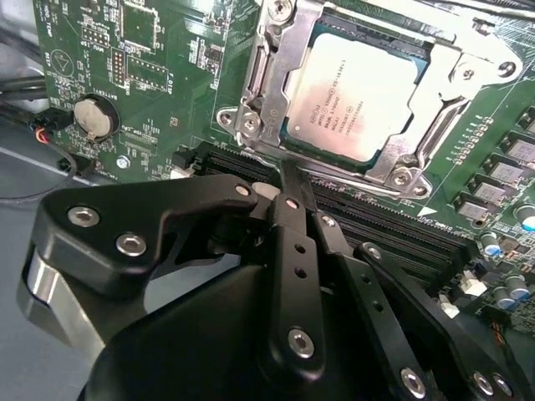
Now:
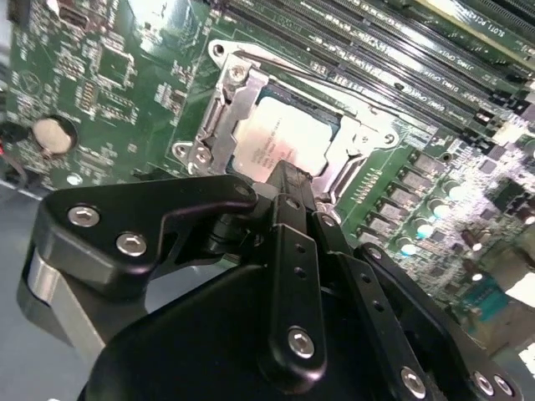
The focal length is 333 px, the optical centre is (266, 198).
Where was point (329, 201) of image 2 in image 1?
[416, 165]
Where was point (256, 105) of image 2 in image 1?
[309, 48]
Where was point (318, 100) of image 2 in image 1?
[397, 27]
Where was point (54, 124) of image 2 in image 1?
[91, 105]
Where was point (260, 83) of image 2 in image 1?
[312, 15]
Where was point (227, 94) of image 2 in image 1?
[273, 40]
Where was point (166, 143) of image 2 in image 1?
[209, 111]
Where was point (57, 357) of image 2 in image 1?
hidden
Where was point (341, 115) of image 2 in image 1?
[431, 45]
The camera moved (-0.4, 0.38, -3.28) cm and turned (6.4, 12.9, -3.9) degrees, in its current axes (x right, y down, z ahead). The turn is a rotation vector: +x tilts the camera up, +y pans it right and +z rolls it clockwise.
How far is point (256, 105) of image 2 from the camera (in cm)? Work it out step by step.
Match in image 1: (309, 48)
Lens distortion: small
Without the rotation = (309, 48) rotated by (-6.4, -12.9, 3.9) degrees = (242, 92)
Shift in x = 242 - 256 = -14 px
Pixels from centre = 242 - 266 = -24 px
Depth = (focal length * move right - pixels from centre * move ahead) / shift = (333 * (-0.4) - (-24) * (-3.28)) / (-14) = (-133.2 - 78.72) / (-14) = -211.92 / (-14) = 15.1 cm
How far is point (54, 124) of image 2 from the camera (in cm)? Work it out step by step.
Match in image 1: (91, 105)
Lens distortion: small
Without the rotation = (91, 105) rotated by (-6.4, -12.9, 3.9) degrees = (-5, 117)
Shift in x = -5 - 54 = -59 px
Pixels from centre = -5 - 266 = -271 px
Depth = (focal length * move right - pixels from centre * move ahead) / shift = (333 * (-0.4) - (-271) * (-3.28)) / (-59) = (-133.2 - 888.88) / (-59) = -1022.08 / (-59) = 17.3 cm
